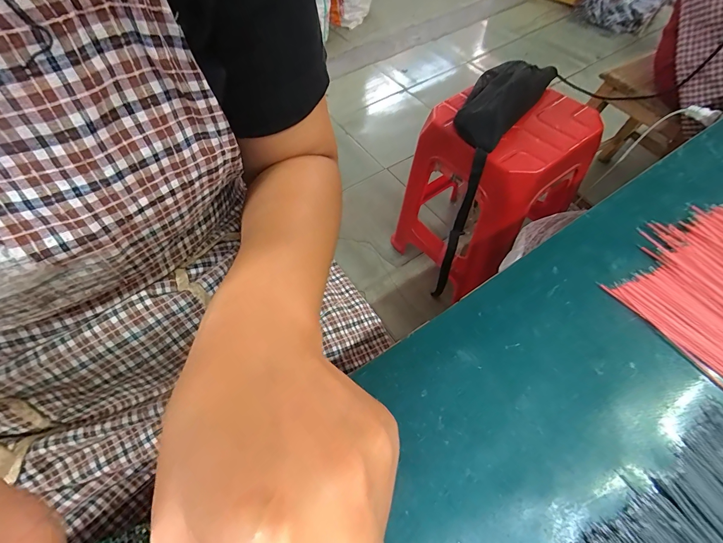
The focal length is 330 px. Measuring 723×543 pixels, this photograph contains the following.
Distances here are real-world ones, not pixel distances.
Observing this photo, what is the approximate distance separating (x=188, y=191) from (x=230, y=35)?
86 mm

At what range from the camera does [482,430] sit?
18.7cm

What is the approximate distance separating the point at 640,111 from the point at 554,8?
1465 millimetres

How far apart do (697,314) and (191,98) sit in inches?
12.60

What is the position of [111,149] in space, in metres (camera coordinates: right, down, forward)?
(-0.108, -0.052, 0.142)

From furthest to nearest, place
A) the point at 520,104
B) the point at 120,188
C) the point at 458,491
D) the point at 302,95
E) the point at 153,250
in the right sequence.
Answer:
the point at 520,104
the point at 302,95
the point at 153,250
the point at 458,491
the point at 120,188

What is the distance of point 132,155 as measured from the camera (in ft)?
0.49

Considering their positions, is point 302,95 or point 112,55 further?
point 302,95

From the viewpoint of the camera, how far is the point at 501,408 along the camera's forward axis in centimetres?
19.2

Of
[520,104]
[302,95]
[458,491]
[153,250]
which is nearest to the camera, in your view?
[458,491]

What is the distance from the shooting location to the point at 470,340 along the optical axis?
0.21 meters

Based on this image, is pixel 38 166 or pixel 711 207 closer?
pixel 38 166

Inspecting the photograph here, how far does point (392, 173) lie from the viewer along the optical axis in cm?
127.8

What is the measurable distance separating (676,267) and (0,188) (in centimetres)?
37.7

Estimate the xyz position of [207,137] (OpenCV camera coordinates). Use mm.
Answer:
(-81, -70, 173)

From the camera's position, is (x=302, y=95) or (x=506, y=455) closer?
(x=506, y=455)

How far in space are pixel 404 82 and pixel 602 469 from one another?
172.2cm

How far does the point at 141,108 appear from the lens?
0.472 ft

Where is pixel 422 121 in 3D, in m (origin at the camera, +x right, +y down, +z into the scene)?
(0.272, -0.663, 1.460)

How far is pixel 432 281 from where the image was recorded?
1.02m

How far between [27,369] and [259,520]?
0.24m

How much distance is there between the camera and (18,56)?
112 mm

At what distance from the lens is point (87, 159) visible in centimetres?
13.7
